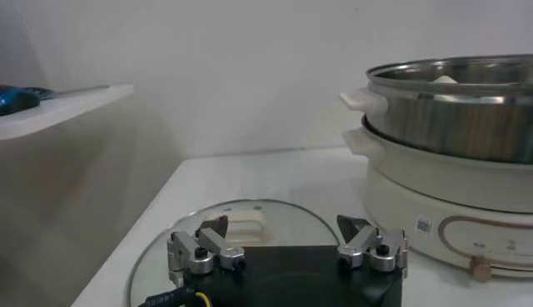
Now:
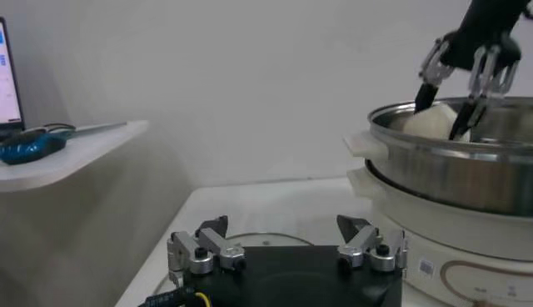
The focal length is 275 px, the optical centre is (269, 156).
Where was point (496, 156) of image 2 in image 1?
[503, 98]
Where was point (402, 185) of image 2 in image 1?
[401, 140]
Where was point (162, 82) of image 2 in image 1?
[147, 44]
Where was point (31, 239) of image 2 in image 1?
[14, 212]
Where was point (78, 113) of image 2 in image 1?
[57, 77]
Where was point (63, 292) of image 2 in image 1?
[52, 266]
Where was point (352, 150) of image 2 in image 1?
[349, 104]
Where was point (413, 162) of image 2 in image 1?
[413, 112]
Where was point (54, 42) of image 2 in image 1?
out of view
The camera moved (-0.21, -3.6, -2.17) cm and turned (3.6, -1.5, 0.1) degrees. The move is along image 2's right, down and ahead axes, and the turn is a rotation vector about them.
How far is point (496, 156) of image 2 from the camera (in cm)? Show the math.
Same point in image 1: (503, 98)
Lens distortion: small
With the camera's turn undone = (503, 98) rotated by (-3.6, 1.5, -0.1) degrees = (513, 114)
Disparity in y = 114 - 156 = -42 px
Pixels from centre = 114 - 156 = -42 px
Depth = (focal length * move down - pixels from centre * move ahead) / disparity = (275 * (-3.6) - (-42) * (-2.17)) / (-42) = (-990 - 91.14) / (-42) = -1081.14 / (-42) = 25.7 cm
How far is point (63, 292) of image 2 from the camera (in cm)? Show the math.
Same point in image 1: (52, 266)
Lens distortion: small
With the camera's turn undone = (52, 266) rotated by (-3.6, 1.5, -0.1) degrees = (58, 284)
Disparity in y = 284 - 292 = -8 px, too small to triangulate
Depth by eye ≈ 91.5 cm
